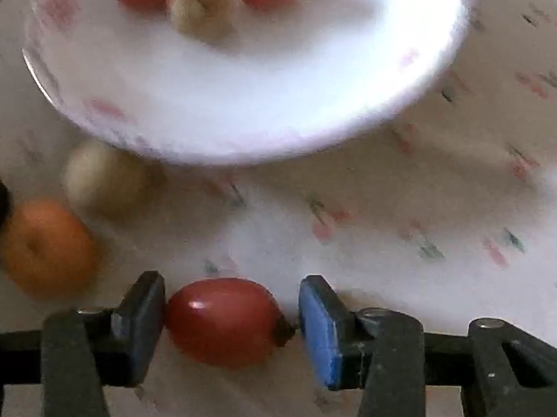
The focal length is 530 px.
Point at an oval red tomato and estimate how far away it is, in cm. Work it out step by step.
Position in the image: (221, 322)
Edges: (182, 351), (269, 293)
Size in pixels = √((269 − 182)² + (351 − 293)²) = 105 px
True size ≈ 2.8 cm
Distance from the camera = focal length × true size ÷ size in pixels = 530 × 2.8 ÷ 105 = 14.1 cm
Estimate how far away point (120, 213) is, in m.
0.183
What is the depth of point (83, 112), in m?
0.178
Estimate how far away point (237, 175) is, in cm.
19.3
